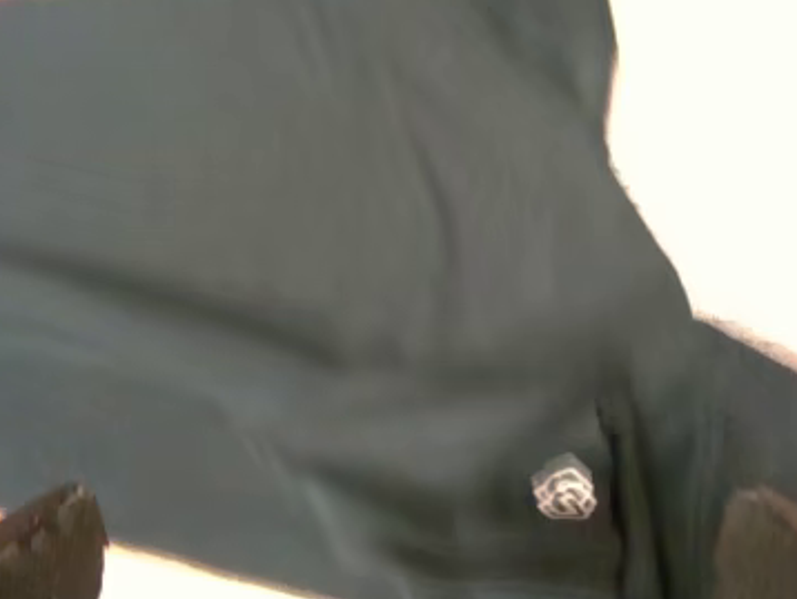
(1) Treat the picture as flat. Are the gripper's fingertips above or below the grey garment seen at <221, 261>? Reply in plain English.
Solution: In the picture, the gripper's fingertips are below the grey garment seen at <221, 261>.
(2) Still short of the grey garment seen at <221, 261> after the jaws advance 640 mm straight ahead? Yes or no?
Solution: no
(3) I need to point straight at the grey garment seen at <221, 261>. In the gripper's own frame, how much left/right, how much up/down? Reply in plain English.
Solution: It's 99 mm to the left and 83 mm down in the gripper's frame.
